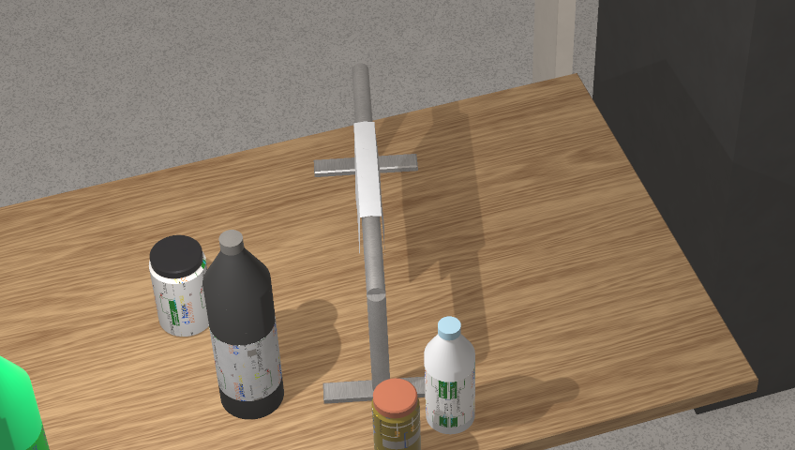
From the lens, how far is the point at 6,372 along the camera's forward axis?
2.170 metres

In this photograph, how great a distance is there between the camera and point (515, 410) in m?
2.453

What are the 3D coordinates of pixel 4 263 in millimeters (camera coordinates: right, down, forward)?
(-584, 58, 2673)

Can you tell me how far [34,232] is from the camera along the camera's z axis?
8.916 feet

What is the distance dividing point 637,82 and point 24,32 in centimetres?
172.7

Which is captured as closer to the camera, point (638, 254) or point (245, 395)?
point (245, 395)

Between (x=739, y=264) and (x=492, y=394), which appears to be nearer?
(x=492, y=394)

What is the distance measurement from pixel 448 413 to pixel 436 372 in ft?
0.268

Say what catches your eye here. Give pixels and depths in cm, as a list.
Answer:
- bottle [243, 330]: 232.3 cm

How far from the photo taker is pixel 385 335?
93.85 inches

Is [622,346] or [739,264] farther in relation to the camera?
[739,264]

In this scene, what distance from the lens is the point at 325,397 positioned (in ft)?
8.077

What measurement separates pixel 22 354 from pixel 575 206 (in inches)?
33.27

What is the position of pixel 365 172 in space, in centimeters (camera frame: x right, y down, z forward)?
(-4.4, -7.3, 247.8)

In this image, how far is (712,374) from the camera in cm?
248.6

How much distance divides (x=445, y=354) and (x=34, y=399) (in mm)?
524

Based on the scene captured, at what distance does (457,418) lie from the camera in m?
2.405

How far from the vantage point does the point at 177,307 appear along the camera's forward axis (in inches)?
98.82
